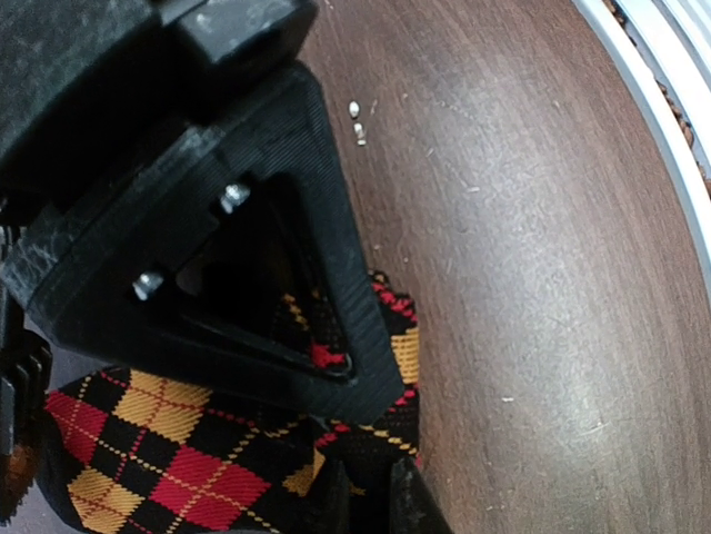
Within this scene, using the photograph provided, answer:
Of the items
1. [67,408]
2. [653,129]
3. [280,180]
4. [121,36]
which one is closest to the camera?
[121,36]

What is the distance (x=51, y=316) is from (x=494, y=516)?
5.12 inches

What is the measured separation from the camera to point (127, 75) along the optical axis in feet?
0.11

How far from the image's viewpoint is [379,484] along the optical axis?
8.8 cm

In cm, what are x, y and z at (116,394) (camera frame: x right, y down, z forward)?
(-9.8, 4.6, 12.1)

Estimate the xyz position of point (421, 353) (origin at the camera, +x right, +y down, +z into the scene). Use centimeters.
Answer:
(1.7, 2.2, 11.0)

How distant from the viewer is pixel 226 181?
0.06 metres

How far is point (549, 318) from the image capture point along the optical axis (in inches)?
4.09

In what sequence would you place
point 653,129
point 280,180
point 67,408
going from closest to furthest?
1. point 280,180
2. point 653,129
3. point 67,408

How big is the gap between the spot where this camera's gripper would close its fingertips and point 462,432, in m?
0.03

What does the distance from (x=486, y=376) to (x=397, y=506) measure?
51 millimetres

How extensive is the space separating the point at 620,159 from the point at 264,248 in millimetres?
124

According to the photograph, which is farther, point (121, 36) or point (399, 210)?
point (399, 210)

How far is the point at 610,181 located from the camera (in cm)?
10.3

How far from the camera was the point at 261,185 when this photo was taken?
6.2 centimetres

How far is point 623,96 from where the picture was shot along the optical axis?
0.10m

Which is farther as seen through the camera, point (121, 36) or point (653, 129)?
point (653, 129)

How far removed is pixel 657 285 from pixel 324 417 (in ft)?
0.37

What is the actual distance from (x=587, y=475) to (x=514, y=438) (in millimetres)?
32

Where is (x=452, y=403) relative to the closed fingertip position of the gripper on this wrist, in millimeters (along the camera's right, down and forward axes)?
(25, -15, 14)

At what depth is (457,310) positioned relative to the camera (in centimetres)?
10.9

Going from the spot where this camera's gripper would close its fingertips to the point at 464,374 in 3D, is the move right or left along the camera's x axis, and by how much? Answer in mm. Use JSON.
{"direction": "right", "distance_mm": 29}

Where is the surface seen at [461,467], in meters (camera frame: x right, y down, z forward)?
(0.030, 0.059, 0.105)

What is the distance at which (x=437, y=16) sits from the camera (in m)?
0.12

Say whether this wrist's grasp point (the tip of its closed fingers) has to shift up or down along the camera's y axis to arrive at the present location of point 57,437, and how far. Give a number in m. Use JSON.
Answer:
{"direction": "down", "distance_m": 0.021}

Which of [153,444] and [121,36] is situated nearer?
[121,36]

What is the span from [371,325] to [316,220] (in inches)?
1.10
